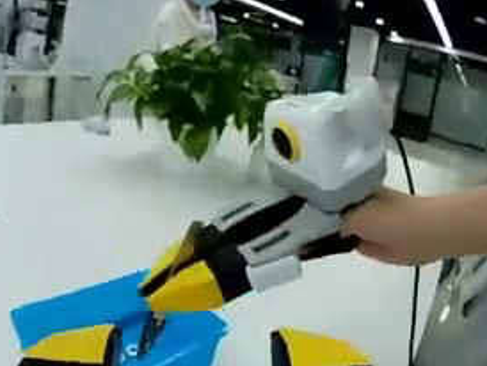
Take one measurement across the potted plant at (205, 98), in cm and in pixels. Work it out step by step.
Physical size ~ 33.4 cm
Endpoints: (134, 115), (276, 82)
Apparent size = sqrt((276 - 134)**2 + (115 - 82)**2) = 146 px
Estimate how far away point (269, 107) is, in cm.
25.2
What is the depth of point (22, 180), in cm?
69.3
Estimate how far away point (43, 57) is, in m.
3.35
